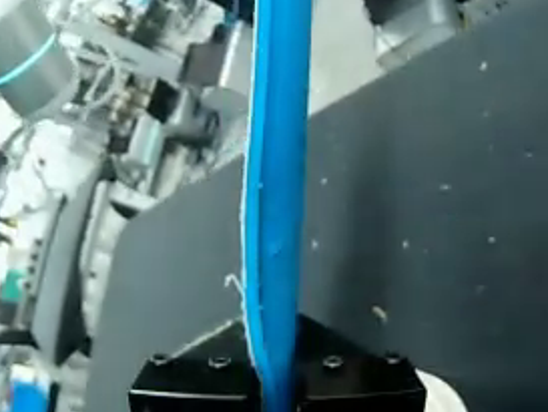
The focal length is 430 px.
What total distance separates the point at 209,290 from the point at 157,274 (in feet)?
0.492

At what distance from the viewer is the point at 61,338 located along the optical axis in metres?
1.126

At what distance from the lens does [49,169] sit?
13.072 ft

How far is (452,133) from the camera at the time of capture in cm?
20.1

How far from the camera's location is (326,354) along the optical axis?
0.090 m

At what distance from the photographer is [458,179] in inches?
7.48

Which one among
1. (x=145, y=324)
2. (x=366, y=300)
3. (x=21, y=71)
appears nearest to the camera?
(x=366, y=300)

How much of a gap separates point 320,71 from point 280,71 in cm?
179.9

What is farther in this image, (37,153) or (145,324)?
(37,153)

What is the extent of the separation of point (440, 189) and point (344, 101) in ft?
0.388

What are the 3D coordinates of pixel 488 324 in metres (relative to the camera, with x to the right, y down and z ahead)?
(0.088, 0.050, 0.154)

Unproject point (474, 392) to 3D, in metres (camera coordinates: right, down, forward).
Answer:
(0.081, 0.078, 0.148)

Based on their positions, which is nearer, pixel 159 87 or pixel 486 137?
pixel 486 137

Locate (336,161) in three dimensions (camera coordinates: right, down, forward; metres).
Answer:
(0.041, -0.029, 0.276)

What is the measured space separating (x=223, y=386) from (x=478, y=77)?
7.59 inches

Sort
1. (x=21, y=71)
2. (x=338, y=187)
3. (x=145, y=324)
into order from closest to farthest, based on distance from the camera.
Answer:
(x=338, y=187) < (x=21, y=71) < (x=145, y=324)

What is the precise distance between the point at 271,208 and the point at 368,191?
0.172m

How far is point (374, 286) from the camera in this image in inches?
8.45

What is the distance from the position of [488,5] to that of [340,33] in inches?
40.55

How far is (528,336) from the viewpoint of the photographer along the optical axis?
5.40 inches

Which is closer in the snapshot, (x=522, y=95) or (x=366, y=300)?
(x=522, y=95)

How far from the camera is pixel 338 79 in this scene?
163.9cm

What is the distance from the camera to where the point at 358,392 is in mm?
75
